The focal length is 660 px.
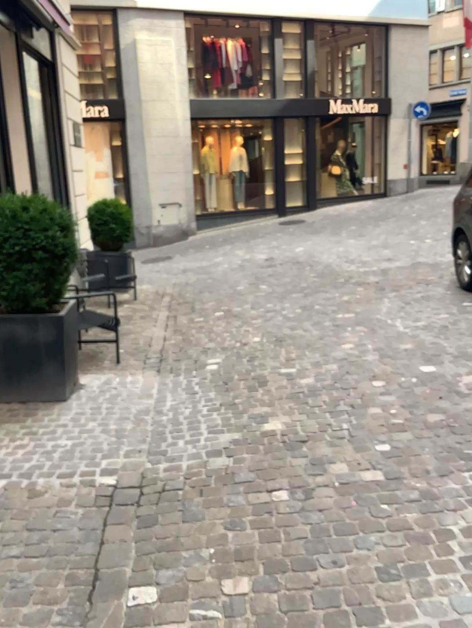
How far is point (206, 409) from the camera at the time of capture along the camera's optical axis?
4098mm

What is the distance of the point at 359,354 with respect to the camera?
489 centimetres

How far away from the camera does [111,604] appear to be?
2.24 meters

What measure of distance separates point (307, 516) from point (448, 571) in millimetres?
606

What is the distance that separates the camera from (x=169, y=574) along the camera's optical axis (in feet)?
7.81

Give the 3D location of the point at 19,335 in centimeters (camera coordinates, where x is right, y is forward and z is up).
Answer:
(-143, 430, -15)

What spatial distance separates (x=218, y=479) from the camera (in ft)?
10.2

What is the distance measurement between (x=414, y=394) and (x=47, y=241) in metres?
2.52

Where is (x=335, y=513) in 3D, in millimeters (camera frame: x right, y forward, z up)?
(402, 2690, -812)

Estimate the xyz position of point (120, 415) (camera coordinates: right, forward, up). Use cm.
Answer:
(-72, 409, -64)

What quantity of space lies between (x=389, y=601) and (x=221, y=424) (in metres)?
1.80

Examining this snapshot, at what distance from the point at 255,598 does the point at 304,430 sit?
4.78 ft

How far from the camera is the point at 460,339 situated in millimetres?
4954

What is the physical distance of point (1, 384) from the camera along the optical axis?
4.40 meters

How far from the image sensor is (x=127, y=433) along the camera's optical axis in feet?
12.4

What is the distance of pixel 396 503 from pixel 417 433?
2.46 ft

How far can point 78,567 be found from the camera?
2.44 meters
